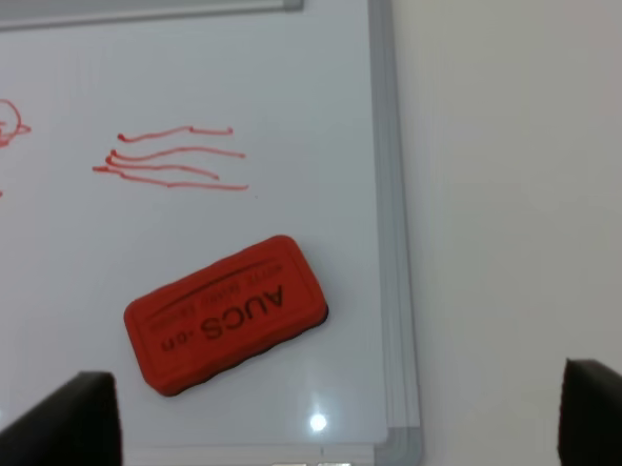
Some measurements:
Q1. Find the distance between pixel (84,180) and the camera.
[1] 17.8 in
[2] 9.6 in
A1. [1] 17.8 in

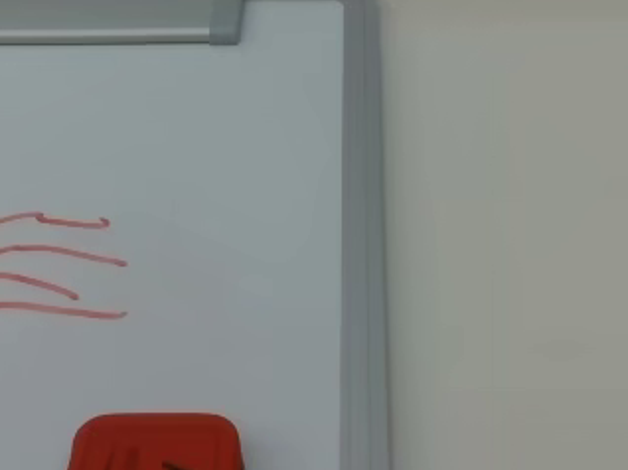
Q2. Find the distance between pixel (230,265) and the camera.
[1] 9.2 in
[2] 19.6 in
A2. [2] 19.6 in

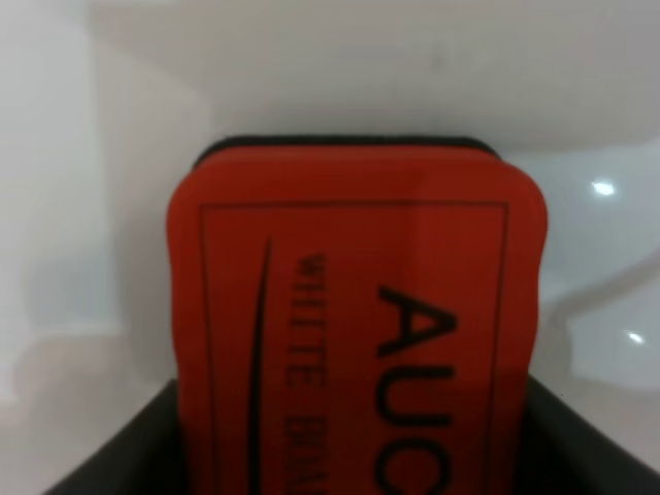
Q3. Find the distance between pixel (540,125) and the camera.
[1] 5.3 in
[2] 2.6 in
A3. [1] 5.3 in

